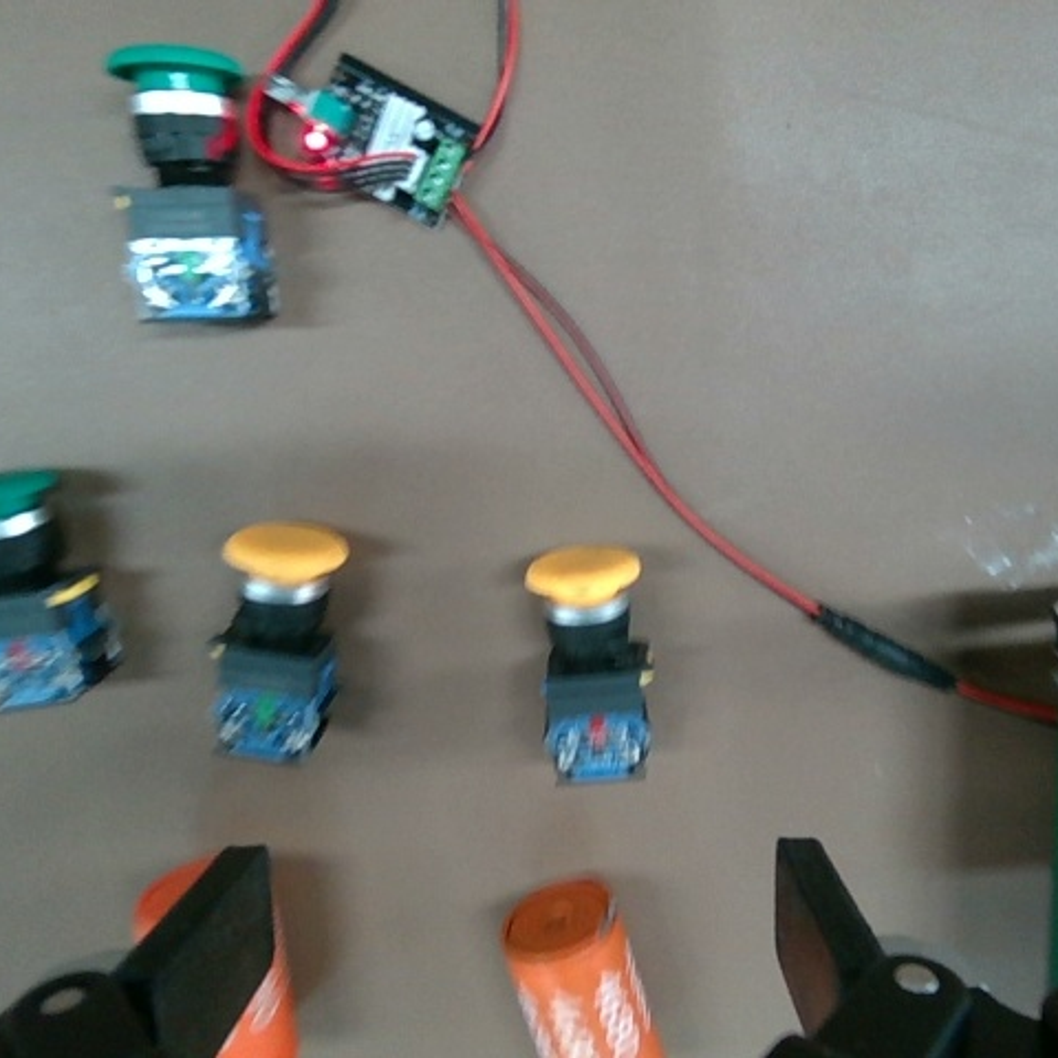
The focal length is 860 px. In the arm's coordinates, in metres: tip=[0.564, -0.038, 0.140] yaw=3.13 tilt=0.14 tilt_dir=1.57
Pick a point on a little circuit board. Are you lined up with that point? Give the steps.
Little circuit board: pixel (384, 139)
Spot straight below the gripper: (550, 638)
Error right in the image ≈ -0.049 m
Error up in the image ≈ 0.160 m
Image right, in the arm's axes = (cos(yaw), sin(yaw)) = (cos(3.13), sin(3.13)) = (-1.000, 0.012)
Image up, in the arm's axes = (-sin(yaw), cos(yaw)) = (-0.012, -1.000)
Move = error right * image right + error up * image up = -0.049 * (-1.000, 0.012) + 0.160 * (-0.012, -1.000) = (0.047, -0.161) m
New position = tip + move = (0.564, -0.038) + (0.047, -0.161) = (0.611, -0.199) m
Distance to move = sqrt(0.047^2 + (-0.161)^2) = 0.168 m
Lined up (within 0.02 m)? 0.168 >= 0.02, so no
